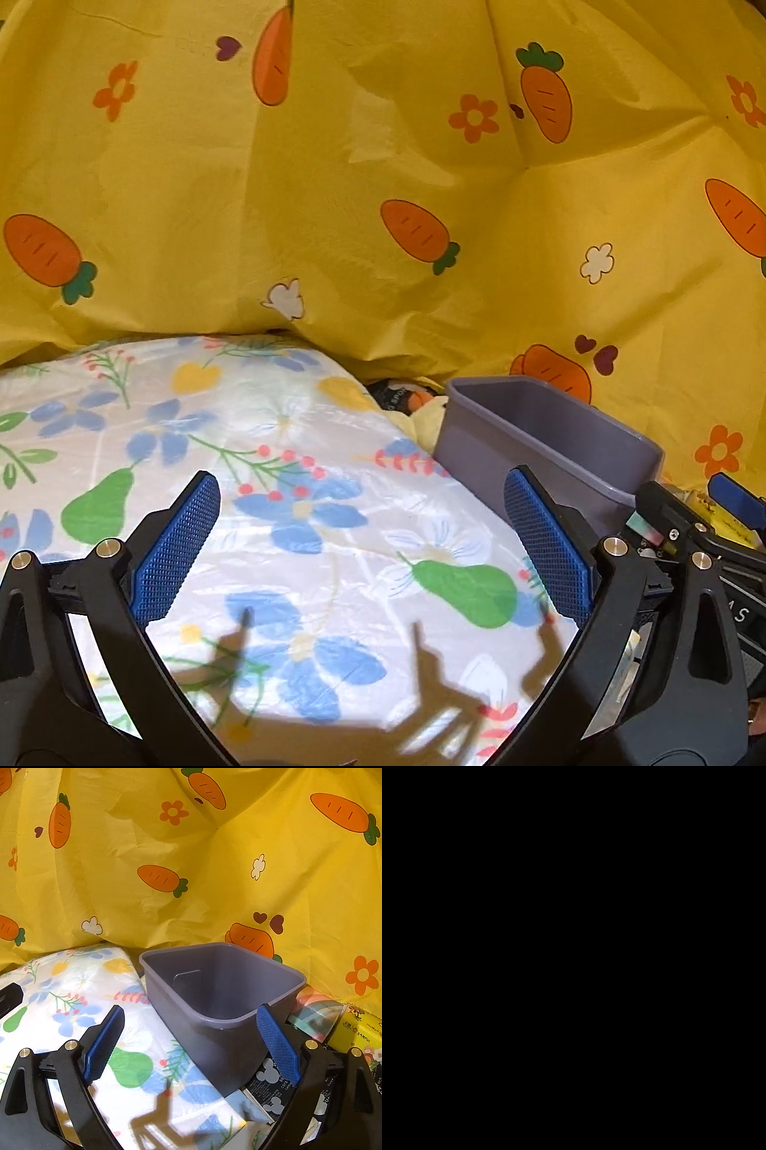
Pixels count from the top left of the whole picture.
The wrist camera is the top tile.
nearest pick (the yellow carrot-print cloth located at [367, 178], the floral sheet located at [249, 472]): floral sheet
range the yellow plush located at [426, 416] to point [290, 132] (centimetres): 41
depth of the yellow plush located at [426, 416] (centimetres): 51
point [76, 509] distance to camera (centimetres): 19
